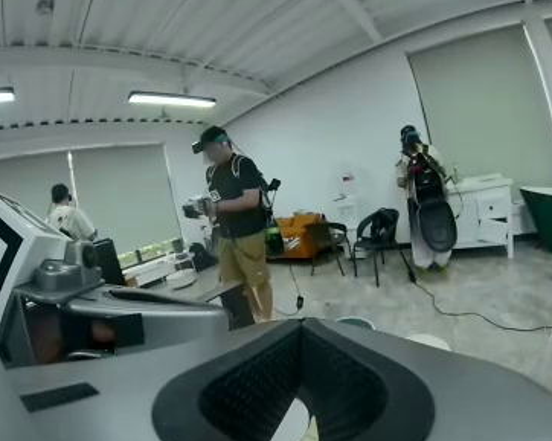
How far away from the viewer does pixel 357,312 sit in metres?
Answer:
Approximately 1.79 m.
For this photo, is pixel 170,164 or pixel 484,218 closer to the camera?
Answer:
Pixel 484,218.
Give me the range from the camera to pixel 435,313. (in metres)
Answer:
Approximately 1.41 m.
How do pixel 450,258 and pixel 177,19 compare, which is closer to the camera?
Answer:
Pixel 177,19.
